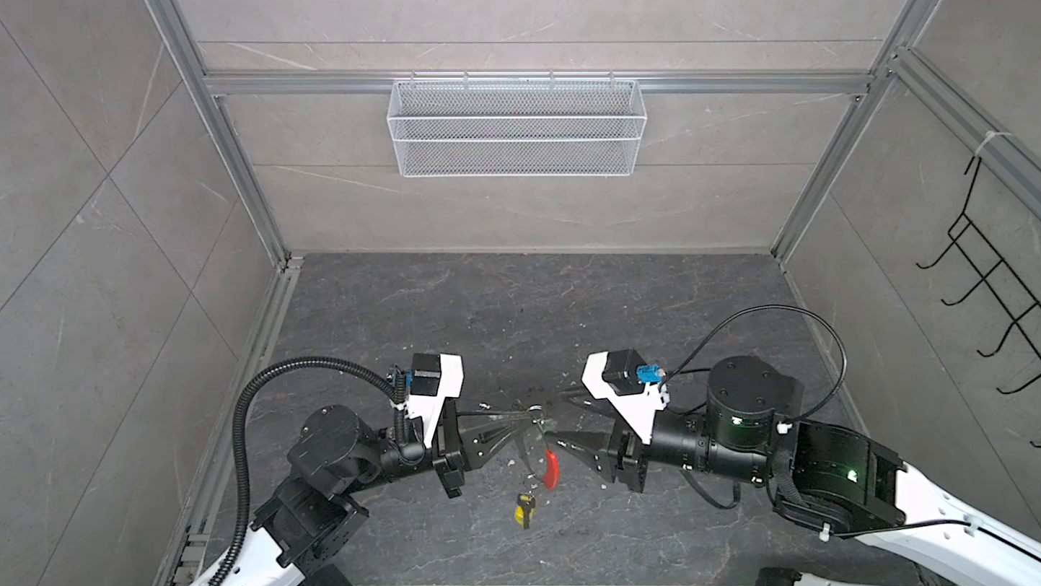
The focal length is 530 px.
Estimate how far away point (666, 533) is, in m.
0.84
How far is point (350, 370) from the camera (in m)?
0.46
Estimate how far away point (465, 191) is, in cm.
114.3
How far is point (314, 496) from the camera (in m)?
0.52
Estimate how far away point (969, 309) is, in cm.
78.5
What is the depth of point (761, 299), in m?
1.15
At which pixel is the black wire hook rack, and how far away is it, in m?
(999, 280), 0.734 m
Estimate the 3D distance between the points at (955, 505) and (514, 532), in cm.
58.4
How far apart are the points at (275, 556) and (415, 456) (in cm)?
15.1
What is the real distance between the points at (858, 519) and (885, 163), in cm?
78.8
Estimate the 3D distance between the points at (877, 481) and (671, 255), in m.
0.85
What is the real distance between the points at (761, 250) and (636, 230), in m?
0.31
